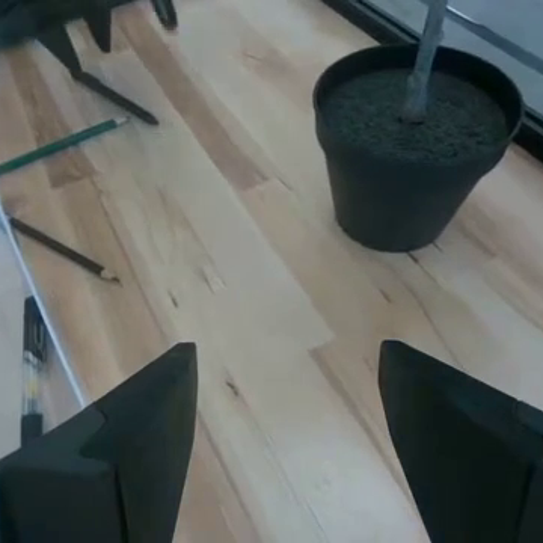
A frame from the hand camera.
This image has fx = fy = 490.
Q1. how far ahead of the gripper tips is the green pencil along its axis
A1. About 38.8 centimetres

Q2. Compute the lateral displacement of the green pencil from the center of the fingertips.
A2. 13.1 centimetres left

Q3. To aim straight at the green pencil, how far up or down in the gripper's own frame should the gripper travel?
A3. 2.8 centimetres up

